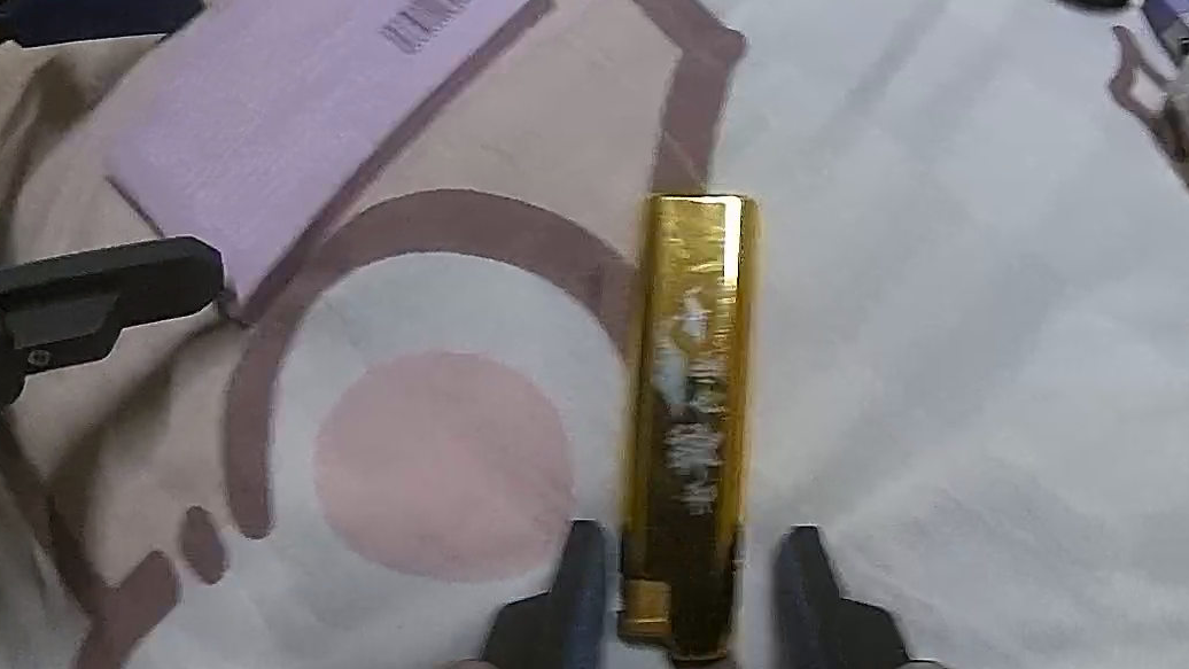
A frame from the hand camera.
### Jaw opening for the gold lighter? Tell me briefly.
Around 1.9cm across.

